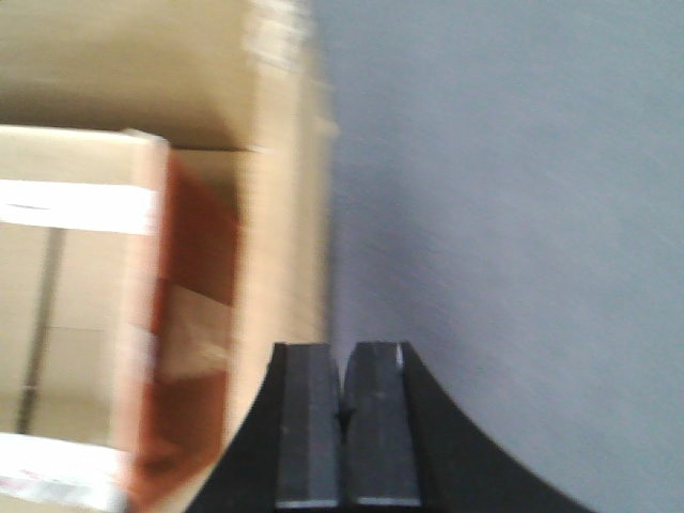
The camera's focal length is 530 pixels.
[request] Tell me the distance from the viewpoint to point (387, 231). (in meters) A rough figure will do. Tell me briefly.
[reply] From the viewpoint of this photo, point (387, 231) is 0.39 m away.
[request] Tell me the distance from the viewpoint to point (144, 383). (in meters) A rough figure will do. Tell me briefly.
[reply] From the viewpoint of this photo, point (144, 383) is 0.21 m away.
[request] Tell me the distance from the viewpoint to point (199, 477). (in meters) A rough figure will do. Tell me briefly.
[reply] From the viewpoint of this photo, point (199, 477) is 0.30 m away.
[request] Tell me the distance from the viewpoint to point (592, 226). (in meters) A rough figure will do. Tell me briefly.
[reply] From the viewpoint of this photo, point (592, 226) is 0.38 m away.
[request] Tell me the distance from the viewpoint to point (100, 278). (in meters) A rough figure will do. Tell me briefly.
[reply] From the viewpoint of this photo, point (100, 278) is 0.35 m away.
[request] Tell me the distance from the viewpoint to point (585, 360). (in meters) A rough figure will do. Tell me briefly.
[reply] From the viewpoint of this photo, point (585, 360) is 0.35 m away.
